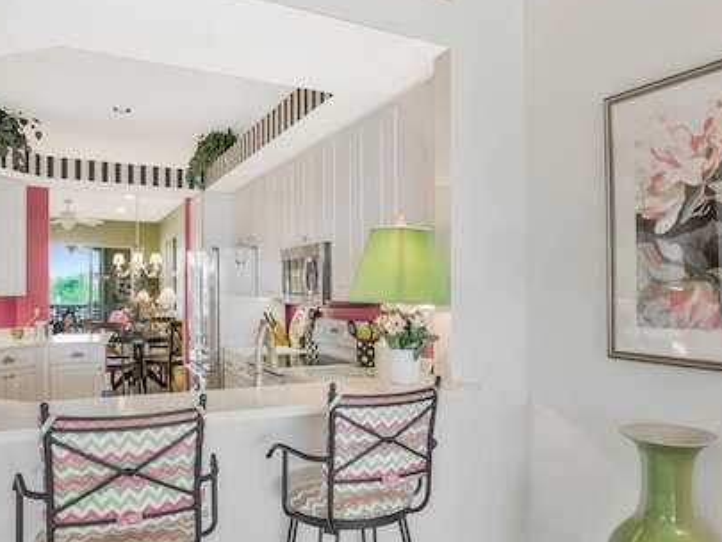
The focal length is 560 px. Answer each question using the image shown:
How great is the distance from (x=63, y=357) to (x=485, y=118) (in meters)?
4.44

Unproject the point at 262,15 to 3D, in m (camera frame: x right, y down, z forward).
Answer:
(-0.36, -0.95, 2.16)

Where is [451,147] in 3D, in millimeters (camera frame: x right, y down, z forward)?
(382, -513, 2368)

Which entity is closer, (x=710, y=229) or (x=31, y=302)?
(x=710, y=229)

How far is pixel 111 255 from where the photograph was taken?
11.2 metres

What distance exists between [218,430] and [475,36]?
190 cm

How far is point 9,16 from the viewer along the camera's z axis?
2193 millimetres

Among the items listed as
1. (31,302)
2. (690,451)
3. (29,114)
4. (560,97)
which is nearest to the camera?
(690,451)

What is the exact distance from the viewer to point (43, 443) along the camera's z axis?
52.4 inches

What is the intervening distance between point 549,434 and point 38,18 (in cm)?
261

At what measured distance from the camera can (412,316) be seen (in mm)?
2296

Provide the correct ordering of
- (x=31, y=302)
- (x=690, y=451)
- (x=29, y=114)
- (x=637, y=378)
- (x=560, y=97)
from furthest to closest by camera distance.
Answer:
(x=31, y=302) → (x=29, y=114) → (x=560, y=97) → (x=637, y=378) → (x=690, y=451)

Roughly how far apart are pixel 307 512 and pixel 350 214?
203cm

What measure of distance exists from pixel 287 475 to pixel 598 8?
211 centimetres

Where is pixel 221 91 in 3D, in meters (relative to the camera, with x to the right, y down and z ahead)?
(-0.96, -1.23, 4.00)

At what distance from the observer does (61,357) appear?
16.8 ft

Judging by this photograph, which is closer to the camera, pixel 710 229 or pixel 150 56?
pixel 710 229

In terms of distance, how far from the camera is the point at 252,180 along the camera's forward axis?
215 inches

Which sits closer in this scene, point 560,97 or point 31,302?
point 560,97

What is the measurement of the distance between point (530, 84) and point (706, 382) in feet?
4.78

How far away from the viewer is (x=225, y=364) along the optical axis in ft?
17.2

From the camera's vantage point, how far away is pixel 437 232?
94.7 inches

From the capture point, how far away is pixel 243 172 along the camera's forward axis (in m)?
5.09
